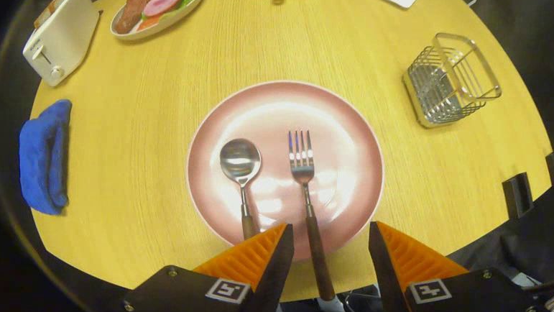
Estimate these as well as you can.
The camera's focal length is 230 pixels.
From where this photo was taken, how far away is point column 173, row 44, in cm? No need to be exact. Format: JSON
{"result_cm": 30}
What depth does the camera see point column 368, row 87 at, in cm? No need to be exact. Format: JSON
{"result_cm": 27}
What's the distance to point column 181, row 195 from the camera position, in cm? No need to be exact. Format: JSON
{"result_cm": 24}
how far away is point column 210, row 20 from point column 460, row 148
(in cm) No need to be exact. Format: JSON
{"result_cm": 45}
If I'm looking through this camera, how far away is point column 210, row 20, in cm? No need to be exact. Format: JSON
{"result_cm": 31}
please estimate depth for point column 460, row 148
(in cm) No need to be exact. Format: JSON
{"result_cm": 24}
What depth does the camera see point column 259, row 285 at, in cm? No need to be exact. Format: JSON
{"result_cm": 9}
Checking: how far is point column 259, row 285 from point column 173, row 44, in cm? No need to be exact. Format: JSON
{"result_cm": 37}
